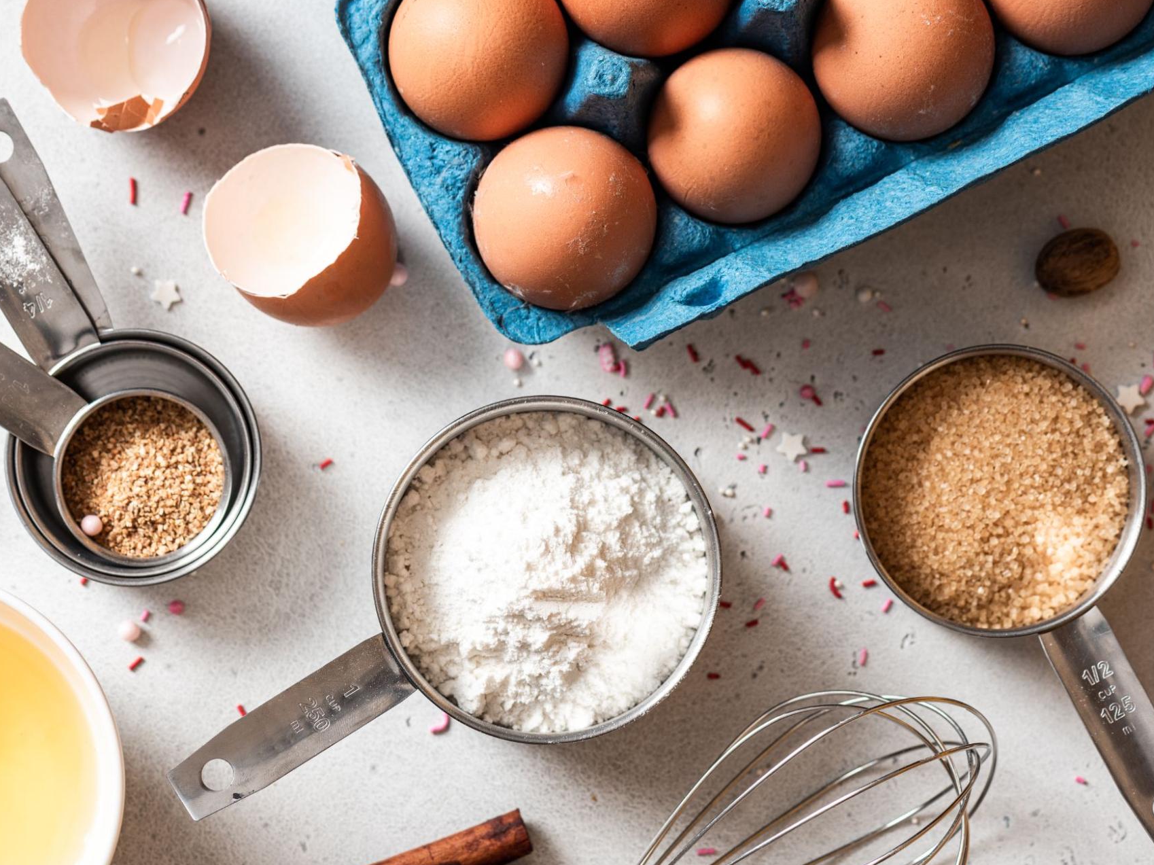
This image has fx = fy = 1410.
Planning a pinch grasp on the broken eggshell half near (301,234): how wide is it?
The broken eggshell half near (301,234): about 4.3cm.
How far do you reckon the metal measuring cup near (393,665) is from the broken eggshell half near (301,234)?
They're about 10.9cm apart.
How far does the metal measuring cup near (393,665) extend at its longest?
It's 14.1cm long.
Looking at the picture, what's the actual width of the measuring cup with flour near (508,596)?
7.9cm, roughly.
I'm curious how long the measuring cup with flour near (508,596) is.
Approximately 14.4cm.
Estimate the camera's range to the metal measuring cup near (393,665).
Somewhere near 33.3cm.
